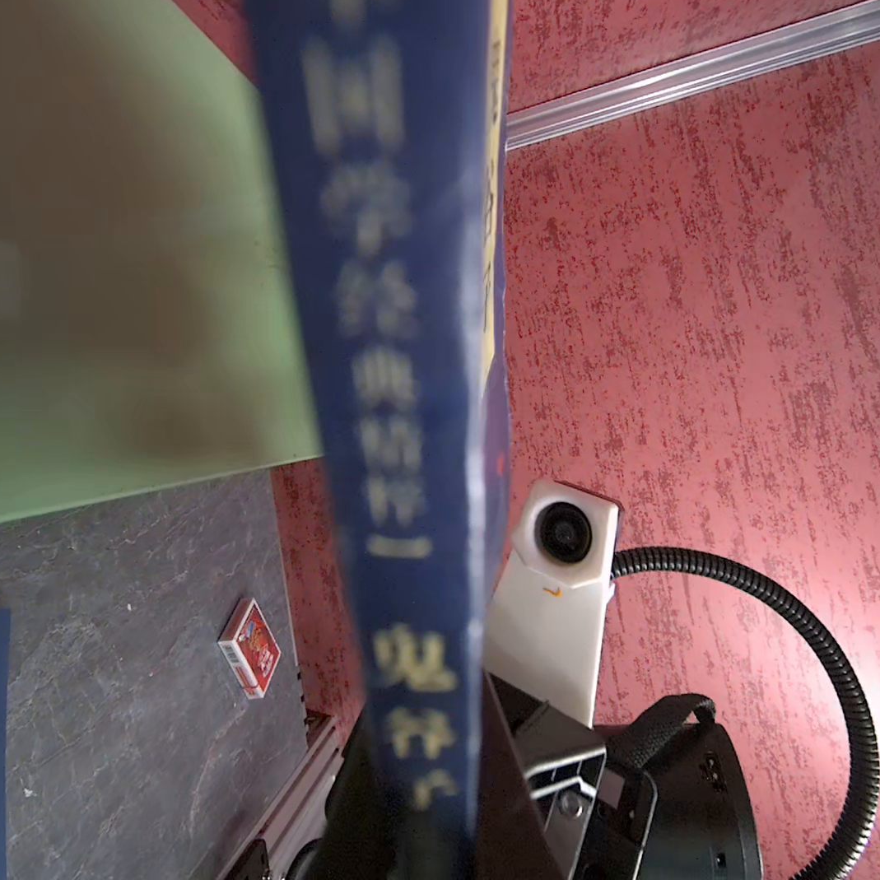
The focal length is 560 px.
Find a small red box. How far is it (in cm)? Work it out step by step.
Position in the image: (248, 644)
Edge pixels: (233, 614), (268, 685)
Size in the image = √((268 - 233)² + (685 - 614)²) = 79 px
Actual size ≈ 9.3 cm
Distance = focal length × actual size / size in the image = 560 × 9.3 / 79 = 65.9 cm
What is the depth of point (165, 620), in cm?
54.6
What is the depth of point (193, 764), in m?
0.55
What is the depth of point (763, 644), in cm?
70.1
